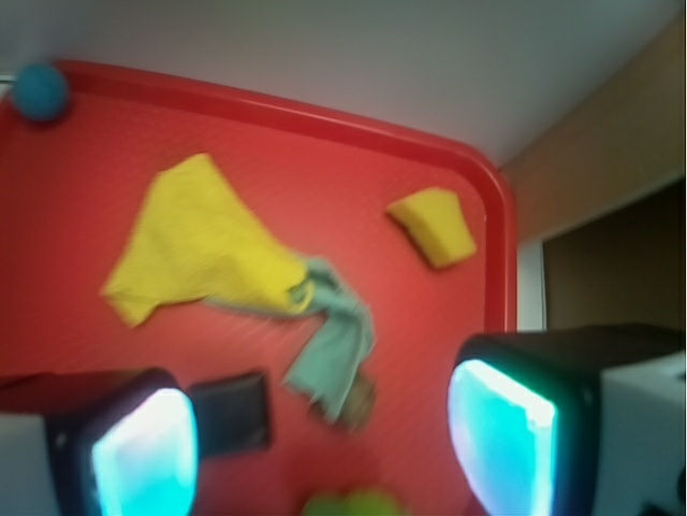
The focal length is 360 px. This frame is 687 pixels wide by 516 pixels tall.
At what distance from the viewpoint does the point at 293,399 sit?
0.739ft

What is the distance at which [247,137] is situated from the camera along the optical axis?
0.868ft

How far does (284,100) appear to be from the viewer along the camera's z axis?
26.7 centimetres

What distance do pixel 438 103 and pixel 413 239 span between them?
0.101m

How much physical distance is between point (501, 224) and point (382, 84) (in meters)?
0.139

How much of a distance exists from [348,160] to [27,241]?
231 mm

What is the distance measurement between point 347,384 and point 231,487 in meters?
0.095

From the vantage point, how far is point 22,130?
9.39 inches

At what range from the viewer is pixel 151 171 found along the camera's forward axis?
0.809 ft

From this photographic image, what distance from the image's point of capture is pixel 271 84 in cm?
25.9

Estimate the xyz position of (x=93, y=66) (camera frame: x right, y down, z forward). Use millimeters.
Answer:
(-177, -150, 252)

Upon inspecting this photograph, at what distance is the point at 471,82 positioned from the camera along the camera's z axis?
23.7 centimetres

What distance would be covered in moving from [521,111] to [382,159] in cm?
10.6

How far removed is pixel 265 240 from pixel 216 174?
0.064 metres

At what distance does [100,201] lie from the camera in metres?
0.235

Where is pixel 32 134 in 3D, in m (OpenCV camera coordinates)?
(-0.215, -0.094, 0.239)

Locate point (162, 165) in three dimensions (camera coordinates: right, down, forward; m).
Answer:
(-0.117, -0.070, 0.249)

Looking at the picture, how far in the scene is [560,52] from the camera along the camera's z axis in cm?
20.5
